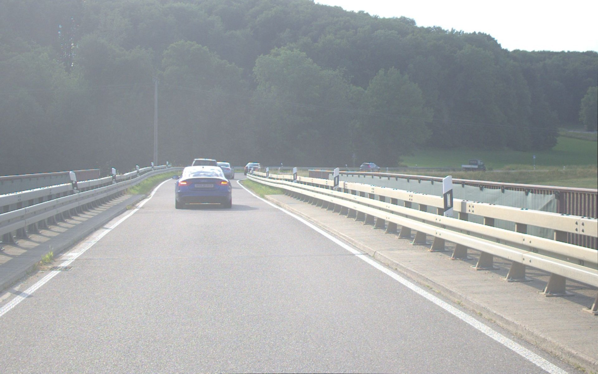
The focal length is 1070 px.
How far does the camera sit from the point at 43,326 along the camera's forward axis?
927 cm

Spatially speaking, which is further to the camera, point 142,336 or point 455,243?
point 455,243

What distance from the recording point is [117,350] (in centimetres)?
812

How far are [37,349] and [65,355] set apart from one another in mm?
304

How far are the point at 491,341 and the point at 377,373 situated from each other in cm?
163

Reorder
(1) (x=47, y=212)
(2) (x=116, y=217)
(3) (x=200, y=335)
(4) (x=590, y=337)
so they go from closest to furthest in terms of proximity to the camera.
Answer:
1. (4) (x=590, y=337)
2. (3) (x=200, y=335)
3. (1) (x=47, y=212)
4. (2) (x=116, y=217)

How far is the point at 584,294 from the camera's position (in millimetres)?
10294

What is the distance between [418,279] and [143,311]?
391 centimetres

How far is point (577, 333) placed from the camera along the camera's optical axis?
8176mm

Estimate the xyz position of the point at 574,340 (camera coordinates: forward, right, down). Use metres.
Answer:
(7.88, 2.05, 1.15)

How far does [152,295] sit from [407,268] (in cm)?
399

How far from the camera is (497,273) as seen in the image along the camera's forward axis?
40.5ft

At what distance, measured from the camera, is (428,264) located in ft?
44.4

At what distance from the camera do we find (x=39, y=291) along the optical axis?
38.7ft

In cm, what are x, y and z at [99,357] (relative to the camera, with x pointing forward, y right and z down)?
(789, -146, 128)

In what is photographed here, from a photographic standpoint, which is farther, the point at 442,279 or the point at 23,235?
the point at 23,235

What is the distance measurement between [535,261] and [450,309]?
2396 mm

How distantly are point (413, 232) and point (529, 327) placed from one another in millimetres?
9728

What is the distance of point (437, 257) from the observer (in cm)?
1435

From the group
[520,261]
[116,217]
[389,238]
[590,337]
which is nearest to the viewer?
[590,337]

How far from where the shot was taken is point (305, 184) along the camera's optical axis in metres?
38.4

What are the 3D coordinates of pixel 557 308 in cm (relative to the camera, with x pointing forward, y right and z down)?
(948, 232, 110)
